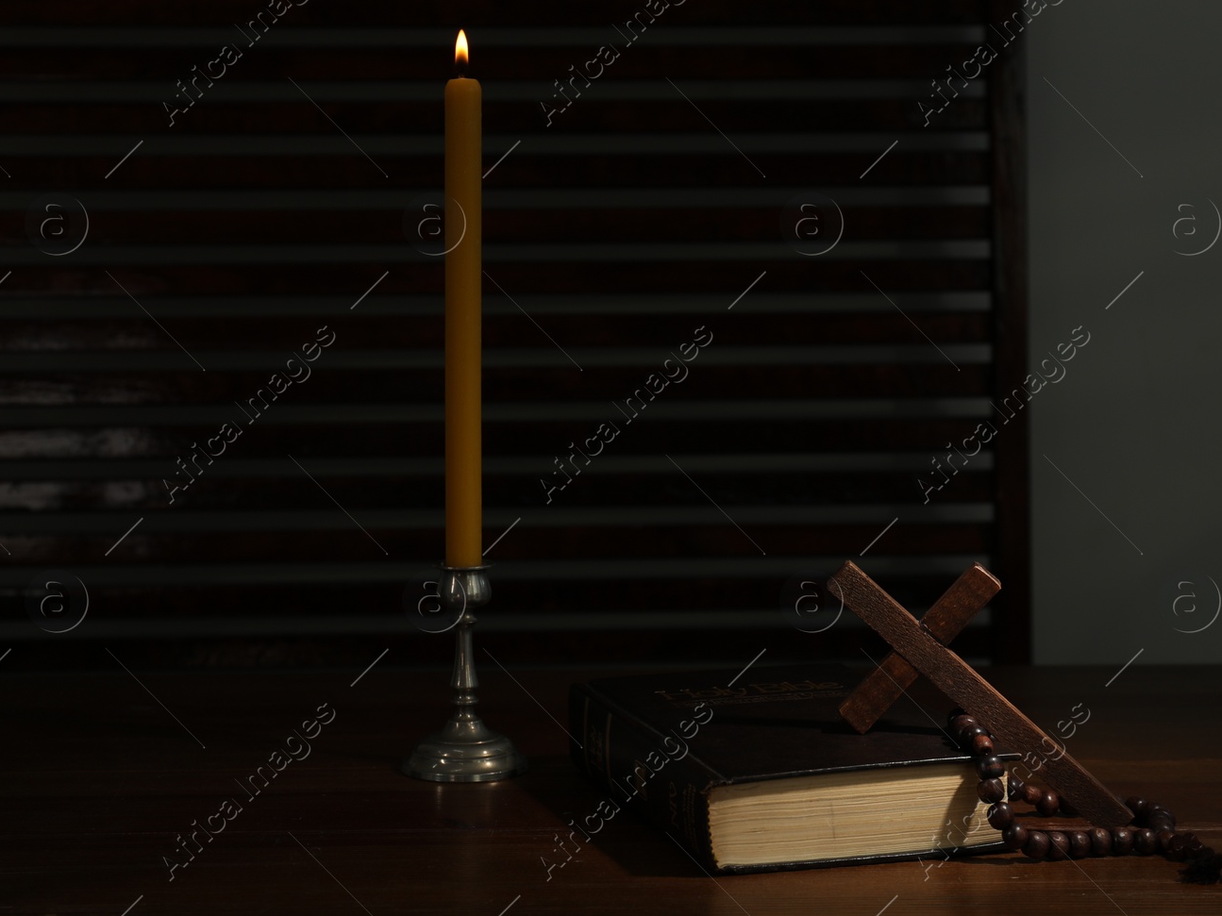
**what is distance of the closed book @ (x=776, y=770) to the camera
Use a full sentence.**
Along the camera's viewing axis, the closed book @ (x=776, y=770) is 82.5 cm out.

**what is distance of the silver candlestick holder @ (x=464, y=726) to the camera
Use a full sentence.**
Along the camera's viewing axis, the silver candlestick holder @ (x=464, y=726) is 98.0 cm out.

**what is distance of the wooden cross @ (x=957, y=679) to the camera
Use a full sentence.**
Along the camera's viewing axis, the wooden cross @ (x=957, y=679) is 87.0 cm out.

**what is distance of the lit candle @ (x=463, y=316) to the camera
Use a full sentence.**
Along the camera's viewing axis, the lit candle @ (x=463, y=316) is 94.2 cm out.

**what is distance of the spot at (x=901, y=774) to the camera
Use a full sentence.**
Along the camera's viewing axis, the spot at (x=901, y=774) is 84.5 cm out.

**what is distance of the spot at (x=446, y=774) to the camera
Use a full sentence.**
Along the camera's viewing axis, the spot at (x=446, y=774) is 96.1 cm out.

